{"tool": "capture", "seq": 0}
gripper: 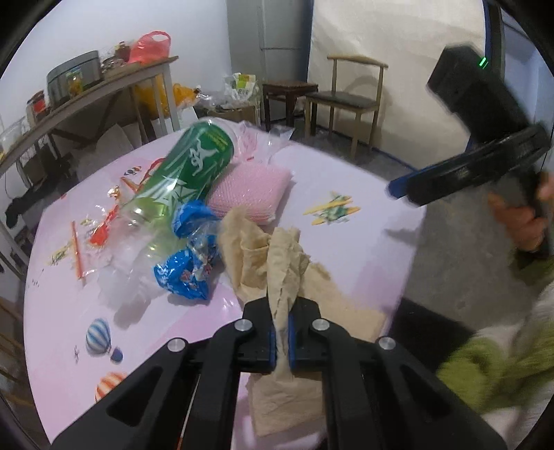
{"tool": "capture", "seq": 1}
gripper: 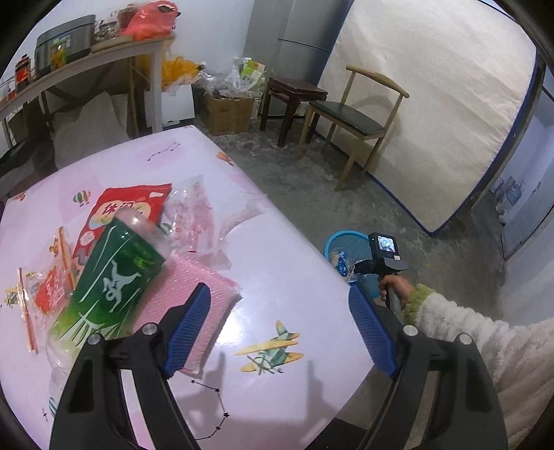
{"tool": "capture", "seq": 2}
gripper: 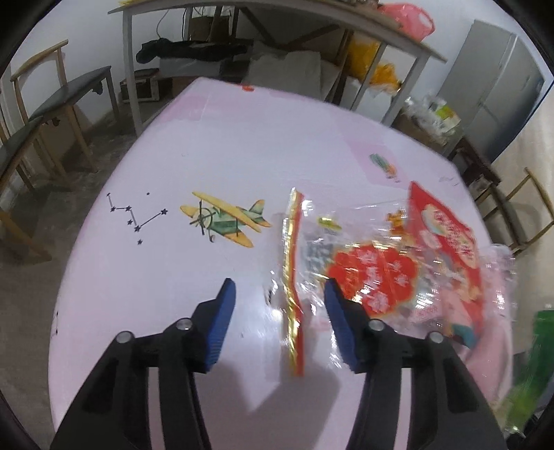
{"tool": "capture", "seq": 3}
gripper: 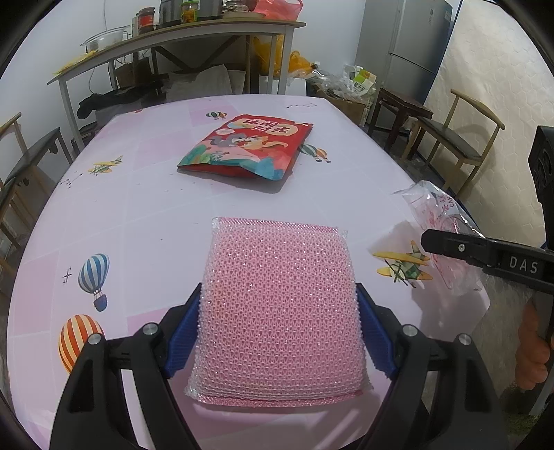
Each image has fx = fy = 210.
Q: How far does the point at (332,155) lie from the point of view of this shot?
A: It's roughly 27.4 cm from the lens.
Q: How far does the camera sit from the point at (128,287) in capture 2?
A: Depth: 10.7 cm.
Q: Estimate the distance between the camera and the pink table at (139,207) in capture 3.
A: It's 18.4 cm away.
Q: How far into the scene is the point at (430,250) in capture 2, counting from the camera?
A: The camera is 16.0 cm from the point at (430,250) in capture 2.
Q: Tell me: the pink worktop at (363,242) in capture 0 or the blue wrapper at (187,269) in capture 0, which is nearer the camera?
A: the blue wrapper
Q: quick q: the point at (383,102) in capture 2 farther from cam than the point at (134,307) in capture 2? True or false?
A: true
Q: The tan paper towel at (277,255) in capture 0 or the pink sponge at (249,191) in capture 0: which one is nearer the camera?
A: The tan paper towel.
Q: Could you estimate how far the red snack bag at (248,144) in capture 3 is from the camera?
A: Close to 23.0 cm.
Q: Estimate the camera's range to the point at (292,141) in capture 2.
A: Somewhere near 22.4 cm.
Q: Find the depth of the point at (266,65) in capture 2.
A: Estimated at 77.7 cm.
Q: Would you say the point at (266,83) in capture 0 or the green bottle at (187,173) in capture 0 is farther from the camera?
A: The point at (266,83) in capture 0 is further away.
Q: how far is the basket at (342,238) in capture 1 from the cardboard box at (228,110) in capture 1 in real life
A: approx 110.6 cm
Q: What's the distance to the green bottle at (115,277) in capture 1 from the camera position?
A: Roughly 12.8 cm.
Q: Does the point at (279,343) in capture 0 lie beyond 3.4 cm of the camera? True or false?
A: true
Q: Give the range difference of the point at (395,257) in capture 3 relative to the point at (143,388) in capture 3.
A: Looks like 13.1 cm.
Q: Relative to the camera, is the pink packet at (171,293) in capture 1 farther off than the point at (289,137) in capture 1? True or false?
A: false
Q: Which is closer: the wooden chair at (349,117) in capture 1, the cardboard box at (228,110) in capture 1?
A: The wooden chair is closest.
